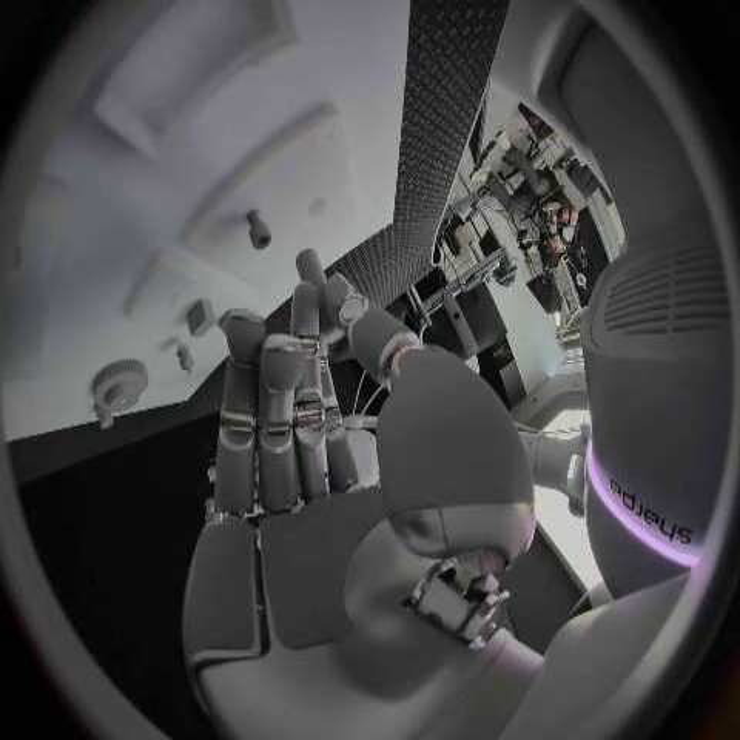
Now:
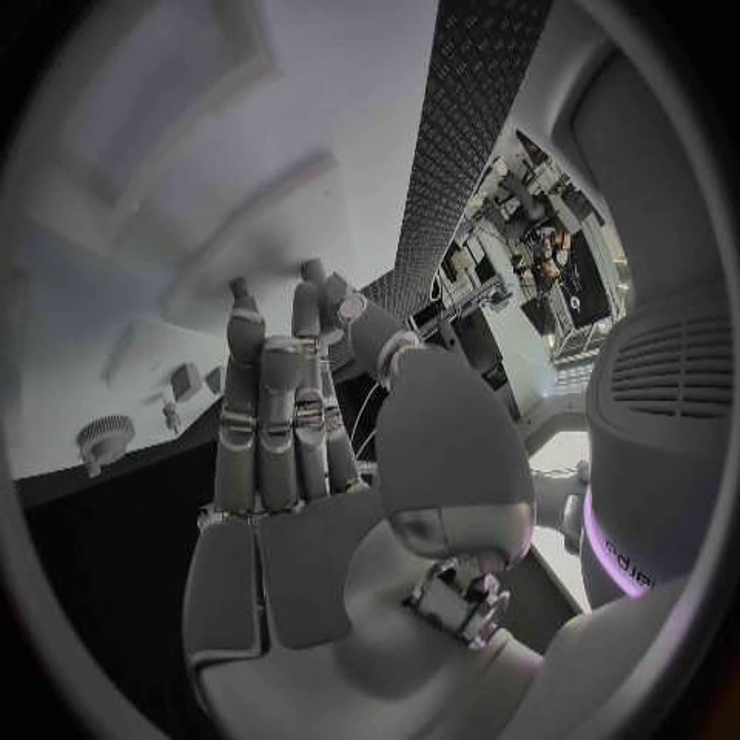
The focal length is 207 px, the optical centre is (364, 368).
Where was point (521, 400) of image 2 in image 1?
[527, 377]
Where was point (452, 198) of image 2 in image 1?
[444, 153]
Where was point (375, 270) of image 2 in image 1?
[375, 224]
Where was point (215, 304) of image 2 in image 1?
[233, 232]
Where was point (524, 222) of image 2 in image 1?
[529, 197]
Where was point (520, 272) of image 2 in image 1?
[525, 247]
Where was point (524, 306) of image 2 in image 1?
[530, 283]
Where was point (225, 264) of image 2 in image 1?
[244, 197]
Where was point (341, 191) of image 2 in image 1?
[342, 138]
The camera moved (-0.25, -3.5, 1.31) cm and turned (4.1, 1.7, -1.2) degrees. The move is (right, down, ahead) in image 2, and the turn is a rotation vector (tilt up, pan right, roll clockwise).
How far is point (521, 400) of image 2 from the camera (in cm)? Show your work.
In image 1: (527, 377)
Lens distortion: too large to triangulate
Depth: about 288.4 cm
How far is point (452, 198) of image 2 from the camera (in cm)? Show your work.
In image 1: (444, 153)
Lens distortion: too large to triangulate
Depth: about 16.9 cm
